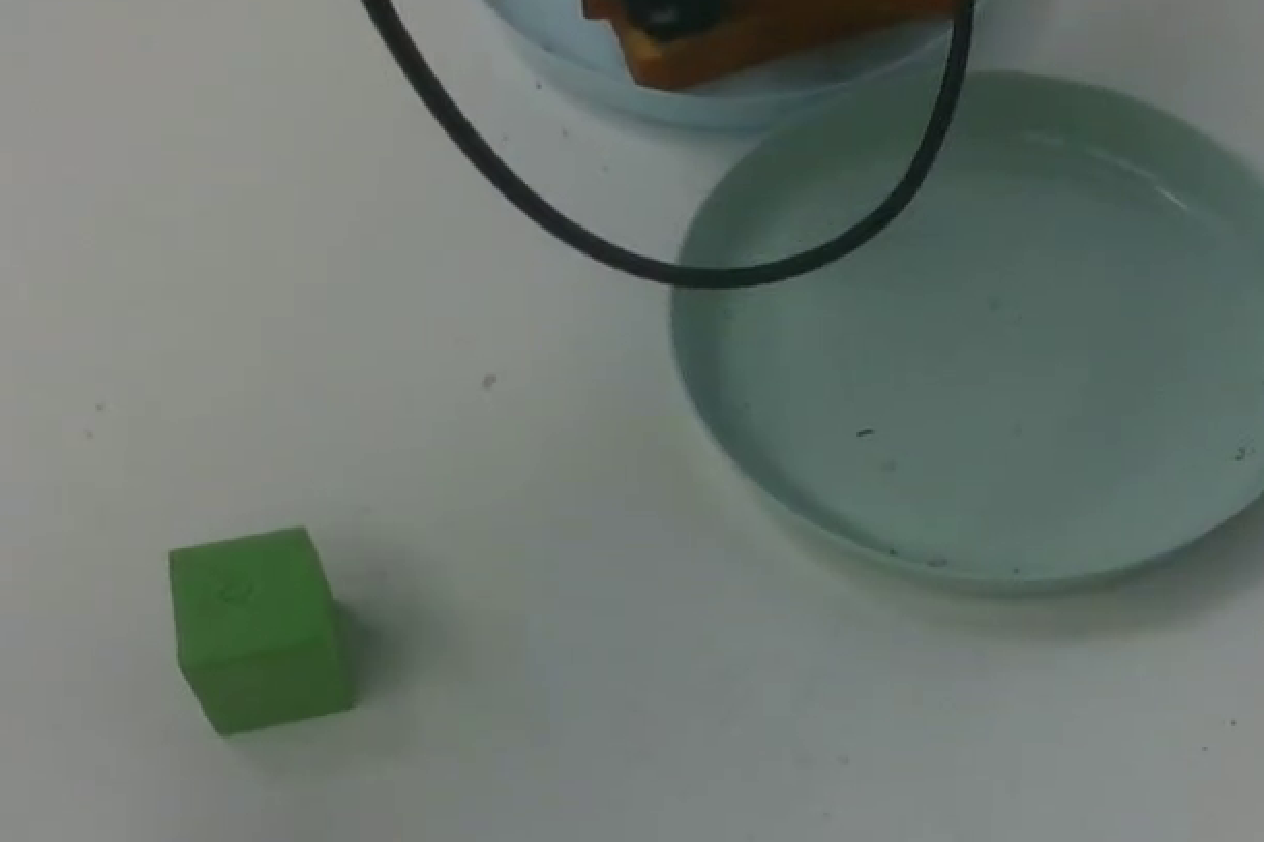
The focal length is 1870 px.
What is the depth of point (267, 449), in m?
0.53
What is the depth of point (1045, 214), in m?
0.57
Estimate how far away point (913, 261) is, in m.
0.56
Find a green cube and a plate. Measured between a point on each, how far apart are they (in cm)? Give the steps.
Green cube: at (261, 654), depth ~ 45.3 cm
Plate: at (1006, 400), depth ~ 53.3 cm
Gap in the image plane ~ 20.1 cm
Depth gap = 53.3 - 45.3 = 8.0 cm
Total distance = sqrt(gap in the image plane**2 + depth gap**2) = sqrt(20.1**2 + 8.0**2) = 21.6 cm
